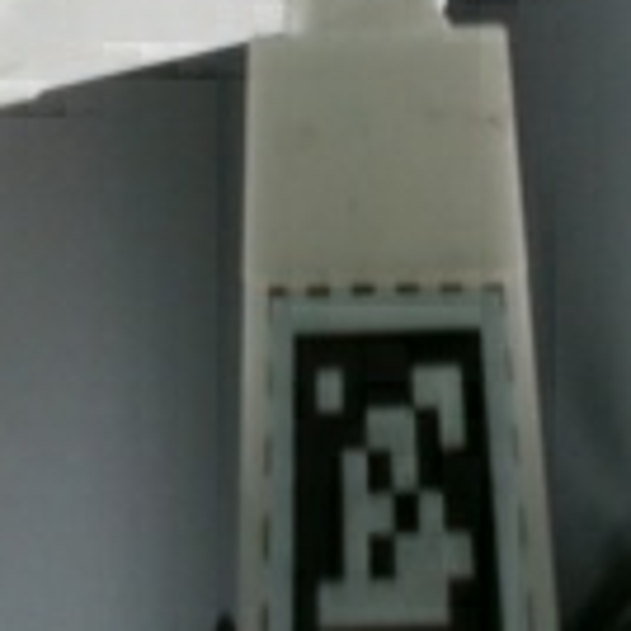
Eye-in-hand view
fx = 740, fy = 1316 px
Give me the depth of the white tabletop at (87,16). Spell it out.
seventeen centimetres

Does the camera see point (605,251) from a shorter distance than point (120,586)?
yes

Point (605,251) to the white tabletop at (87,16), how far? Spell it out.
eighteen centimetres

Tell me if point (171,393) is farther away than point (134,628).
no

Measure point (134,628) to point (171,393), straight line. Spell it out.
seventeen centimetres

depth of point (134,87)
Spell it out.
twenty-three centimetres

